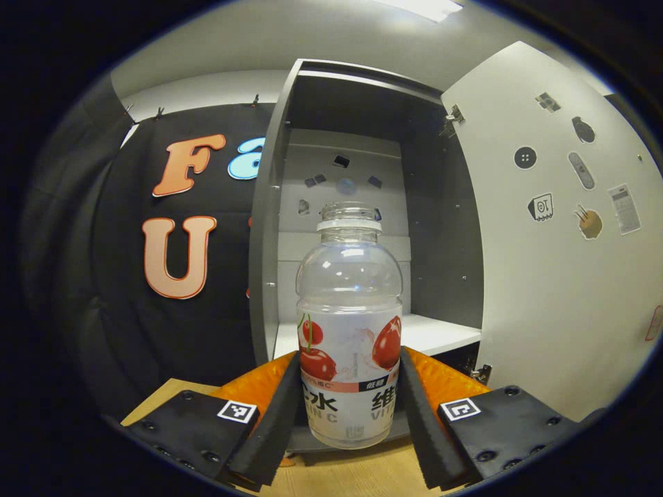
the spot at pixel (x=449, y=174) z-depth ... 0.411 m
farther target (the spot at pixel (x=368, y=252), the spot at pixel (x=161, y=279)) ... the spot at pixel (x=161, y=279)
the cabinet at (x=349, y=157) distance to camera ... 0.604 m
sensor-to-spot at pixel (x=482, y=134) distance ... 0.283 m
